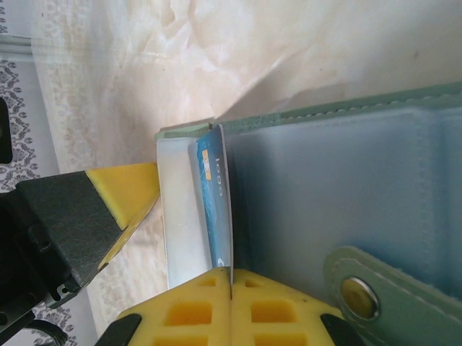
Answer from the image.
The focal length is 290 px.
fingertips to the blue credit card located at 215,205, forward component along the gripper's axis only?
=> 0.025 meters.
